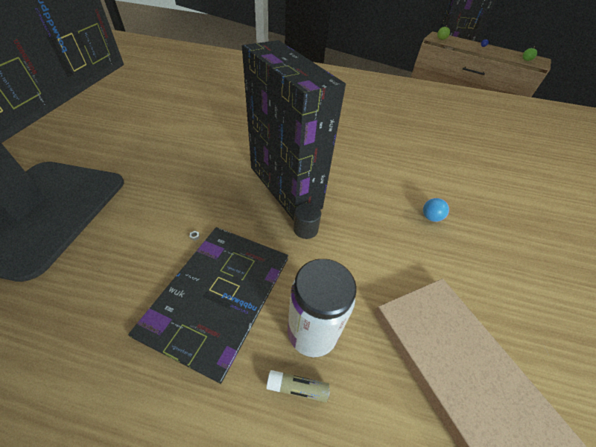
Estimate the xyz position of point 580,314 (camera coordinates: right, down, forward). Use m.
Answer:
(0.390, 0.126, 0.392)

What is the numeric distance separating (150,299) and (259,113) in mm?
300

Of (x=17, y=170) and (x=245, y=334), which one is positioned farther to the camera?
(x=17, y=170)

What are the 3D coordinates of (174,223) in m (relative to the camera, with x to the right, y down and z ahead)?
(-0.196, -0.001, 0.453)

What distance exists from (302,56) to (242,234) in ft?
0.868

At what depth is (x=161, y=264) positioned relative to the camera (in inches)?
15.86

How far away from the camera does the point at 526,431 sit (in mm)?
280

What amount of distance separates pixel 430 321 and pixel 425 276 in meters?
0.083

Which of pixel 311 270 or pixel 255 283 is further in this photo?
pixel 255 283

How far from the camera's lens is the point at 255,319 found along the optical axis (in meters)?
0.358

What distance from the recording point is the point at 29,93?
1.301 ft

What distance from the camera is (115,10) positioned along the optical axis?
1.779 meters

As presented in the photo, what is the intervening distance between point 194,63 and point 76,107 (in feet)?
1.175

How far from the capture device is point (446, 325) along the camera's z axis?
347mm

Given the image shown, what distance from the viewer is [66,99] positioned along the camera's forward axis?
452mm

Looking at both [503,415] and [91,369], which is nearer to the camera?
[503,415]

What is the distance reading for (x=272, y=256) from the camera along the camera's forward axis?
41.1cm
